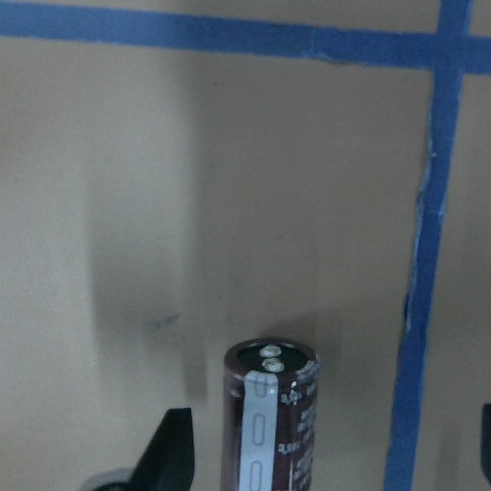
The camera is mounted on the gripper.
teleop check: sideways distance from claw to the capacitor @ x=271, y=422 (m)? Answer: left: 0.020 m
